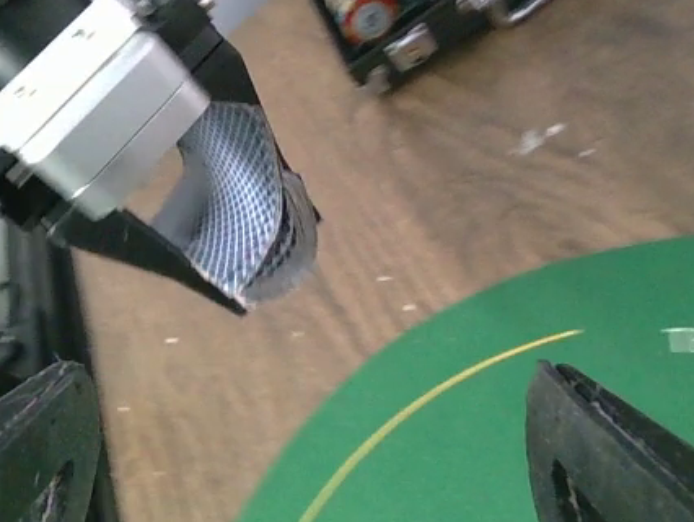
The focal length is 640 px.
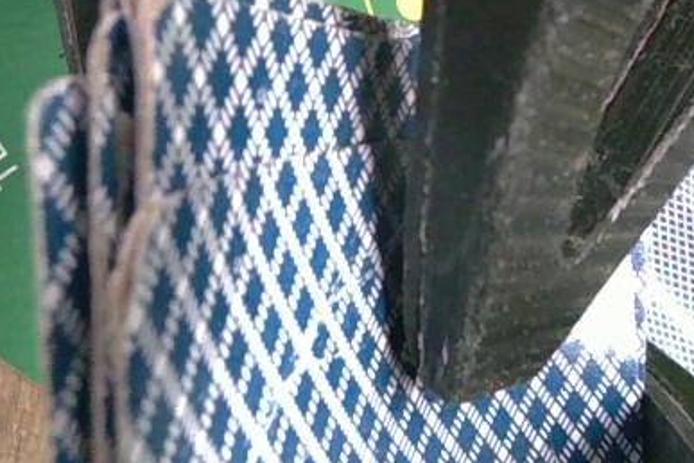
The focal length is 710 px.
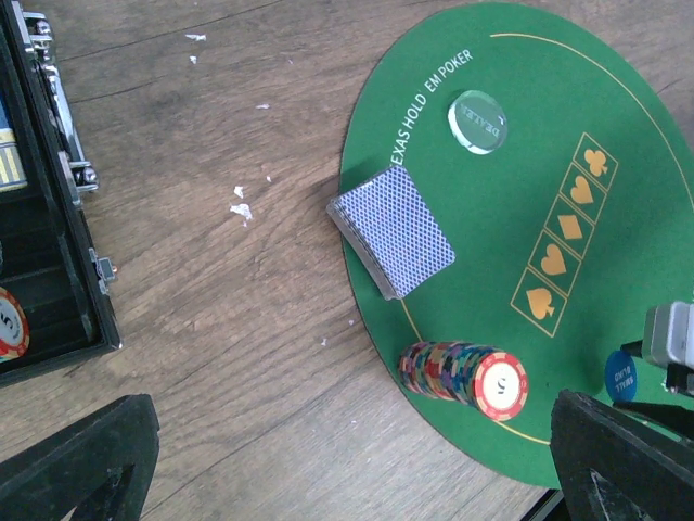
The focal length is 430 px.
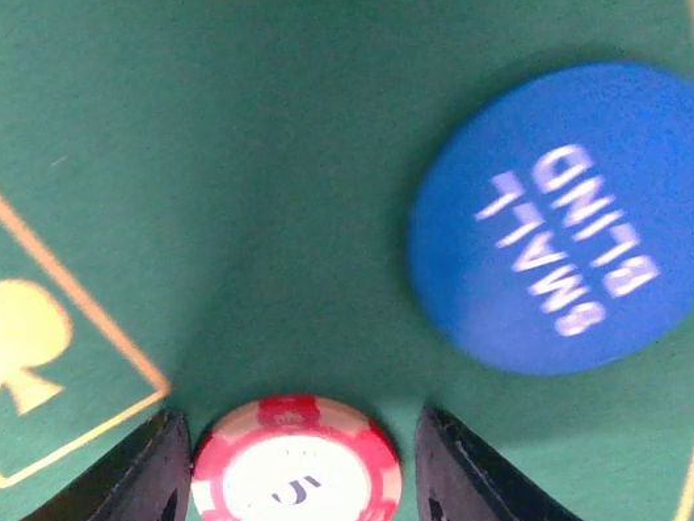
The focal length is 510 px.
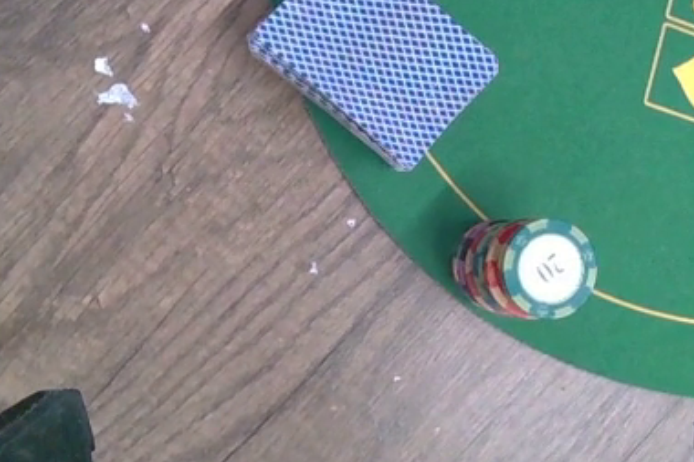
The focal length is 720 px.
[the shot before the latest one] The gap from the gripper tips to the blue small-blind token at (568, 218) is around 6 cm.
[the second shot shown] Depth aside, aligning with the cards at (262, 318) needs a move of 1 cm to the left and 3 cm up.
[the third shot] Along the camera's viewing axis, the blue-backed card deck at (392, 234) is 32 cm out.
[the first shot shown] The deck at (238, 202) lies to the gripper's left.
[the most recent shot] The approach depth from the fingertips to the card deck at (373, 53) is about 22 cm.
